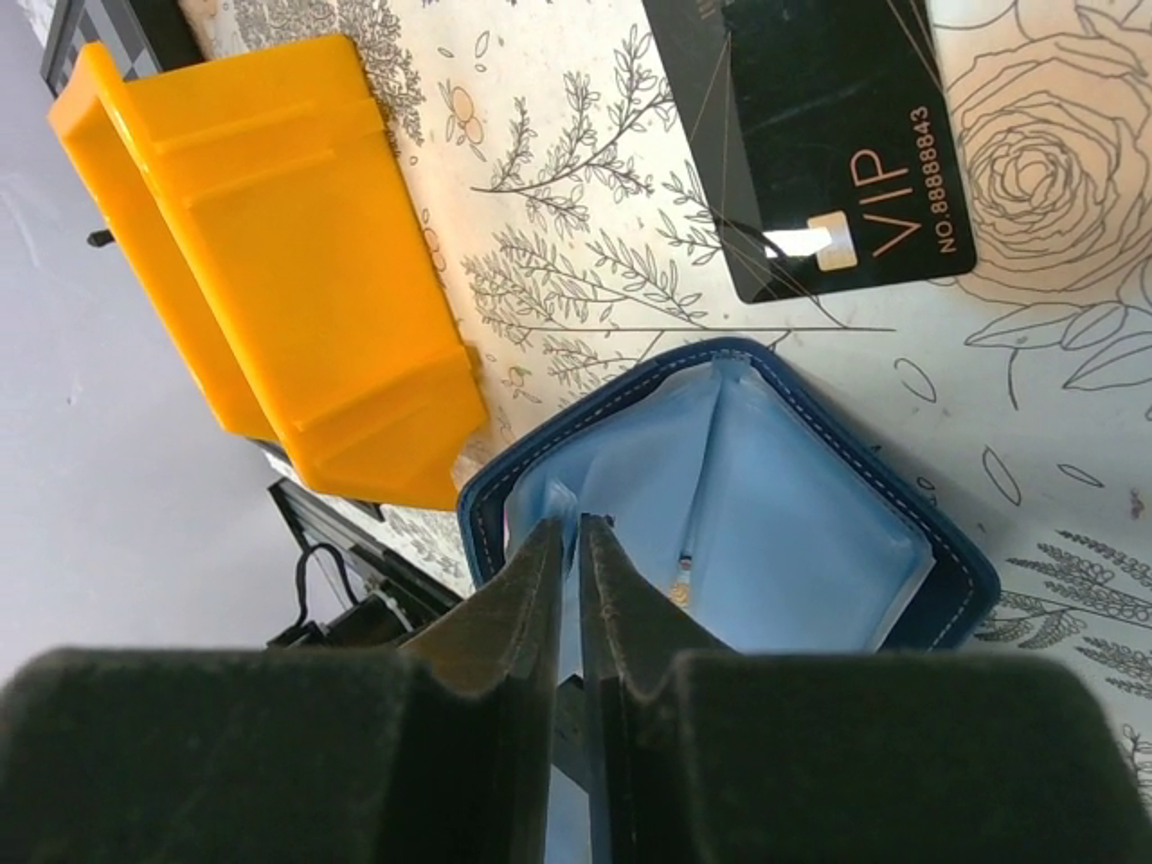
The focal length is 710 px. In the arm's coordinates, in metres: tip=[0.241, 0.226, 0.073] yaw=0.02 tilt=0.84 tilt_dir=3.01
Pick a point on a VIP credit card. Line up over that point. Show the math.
VIP credit card: pixel (810, 99)
Where the gripper would land: (709, 434)
Offset right in the picture ≈ 0.001 m
Offset up in the picture ≈ 0.075 m
Picture right, in the arm's axes = (cos(yaw), sin(yaw)) = (cos(0.02), sin(0.02)) = (1.000, 0.020)
Picture up, in the arm's axes = (-sin(yaw), cos(yaw)) = (-0.020, 1.000)
Move = offset right × picture right + offset up × picture up = 0.001 × (1.000, 0.020) + 0.075 × (-0.020, 1.000) = (-0.001, 0.075) m
New position = tip + move = (0.241, 0.226) + (-0.001, 0.075) = (0.240, 0.301) m
Length of the move = √((-0.001)² + 0.075²) = 0.075 m
Lined up before moving (within 0.02 m)? 0.075 ≥ 0.02, so no
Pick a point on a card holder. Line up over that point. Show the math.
Card holder: pixel (749, 508)
Where the gripper would land: (709, 434)
Offset right in the picture ≈ 0.015 m
Offset up in the picture ≈ -0.016 m
Picture right, in the arm's axes = (cos(yaw), sin(yaw)) = (cos(0.02), sin(0.02)) = (1.000, 0.020)
Picture up, in the arm's axes = (-sin(yaw), cos(yaw)) = (-0.020, 1.000)
Move = offset right × picture right + offset up × picture up = 0.015 × (1.000, 0.020) + (-0.016) × (-0.020, 1.000) = (0.015, -0.016) m
New position = tip + move = (0.241, 0.226) + (0.015, -0.016) = (0.256, 0.210) m
Length of the move = √(0.015² + (-0.016)²) = 0.022 m
Lined up before moving (within 0.02 m)? 0.022 ≥ 0.02, so no
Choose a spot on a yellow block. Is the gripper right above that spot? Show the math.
Yellow block: pixel (242, 175)
Where the gripper would land: (709, 434)
Offset right in the picture ≈ -0.146 m
Offset up in the picture ≈ 0.032 m
Picture right, in the arm's axes = (cos(yaw), sin(yaw)) = (cos(0.02), sin(0.02)) = (1.000, 0.020)
Picture up, in the arm's axes = (-sin(yaw), cos(yaw)) = (-0.020, 1.000)
Move = offset right × picture right + offset up × picture up = -0.146 × (1.000, 0.020) + 0.032 × (-0.020, 1.000) = (-0.147, 0.029) m
New position = tip + move = (0.241, 0.226) + (-0.147, 0.029) = (0.094, 0.255) m
Length of the move = √((-0.147)² + 0.029²) = 0.150 m
Lined up (within 0.02 m)? 0.150 ≥ 0.02, so no
